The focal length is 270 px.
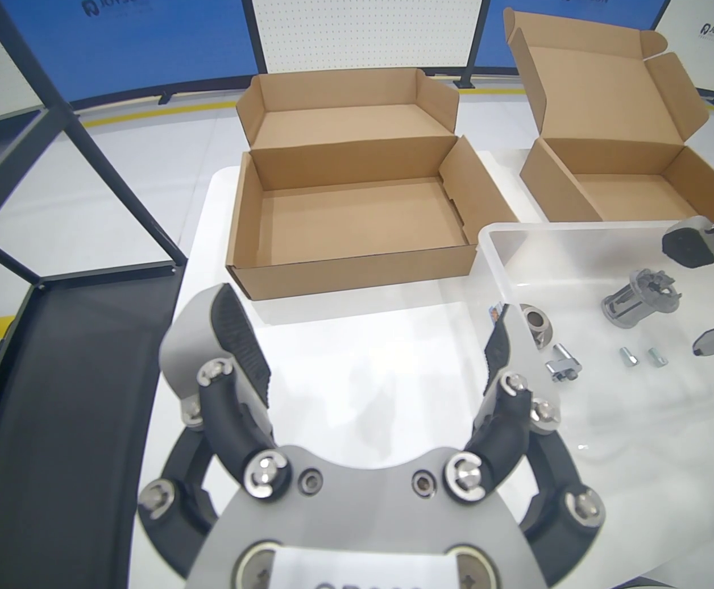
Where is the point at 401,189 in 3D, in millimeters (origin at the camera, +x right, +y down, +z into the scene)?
(70, -168, 433)

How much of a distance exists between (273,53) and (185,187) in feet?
3.293

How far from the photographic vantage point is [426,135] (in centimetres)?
39.4

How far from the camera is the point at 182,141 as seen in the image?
136.2 cm

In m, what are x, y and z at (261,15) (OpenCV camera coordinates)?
(-0.508, -1.487, 1.335)

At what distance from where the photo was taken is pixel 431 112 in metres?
0.473

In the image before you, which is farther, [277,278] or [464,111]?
[464,111]

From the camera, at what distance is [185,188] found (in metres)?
1.175

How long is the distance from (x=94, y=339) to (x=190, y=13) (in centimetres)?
181.3

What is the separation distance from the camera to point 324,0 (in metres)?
1.328

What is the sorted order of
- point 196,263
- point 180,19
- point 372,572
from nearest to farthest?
point 372,572
point 196,263
point 180,19

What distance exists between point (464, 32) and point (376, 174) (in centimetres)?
186.2

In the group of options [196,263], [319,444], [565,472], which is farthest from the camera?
[196,263]

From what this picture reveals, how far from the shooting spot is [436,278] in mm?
338

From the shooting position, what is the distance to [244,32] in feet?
4.573

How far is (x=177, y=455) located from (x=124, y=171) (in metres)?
1.700

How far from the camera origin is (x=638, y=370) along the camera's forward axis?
0.287 m

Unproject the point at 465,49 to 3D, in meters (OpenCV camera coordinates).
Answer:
(0.676, -1.531, 1.610)

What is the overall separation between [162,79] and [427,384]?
216.7 cm

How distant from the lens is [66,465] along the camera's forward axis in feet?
1.076

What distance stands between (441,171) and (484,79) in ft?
6.716

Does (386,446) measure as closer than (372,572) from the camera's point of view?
No

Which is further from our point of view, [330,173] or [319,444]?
[330,173]
